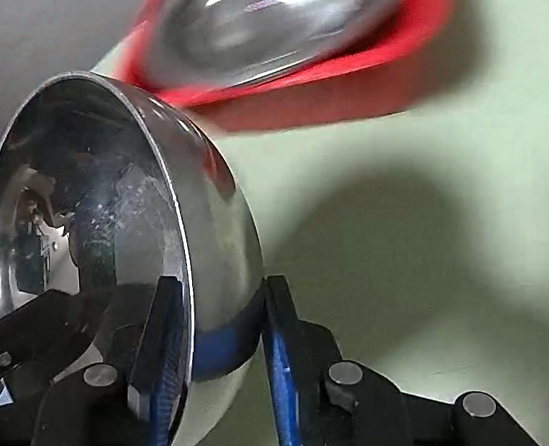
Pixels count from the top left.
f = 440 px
Q1. Calculate the distance from the red basket at pixel (414, 19) to the bowl at pixel (98, 206).
A1. 17.7 cm

Q2. For this image, determine the depth of the red basket at pixel (414, 19).
A2. 20.3 cm

Q3. Give me the range from the camera to the bowl at pixel (98, 206).
A3. 17.7 cm

Q4. closer to camera: the surface at (350, 45) or the surface at (304, 280)?
A4. The surface at (350, 45)

Q5. Which is nearer in depth, the surface at (363, 216) or the surface at (527, 186)?
A5. The surface at (527, 186)

Q6. What's the depth of the round table at pixel (479, 242) in this frame?
A6. 22.8 cm

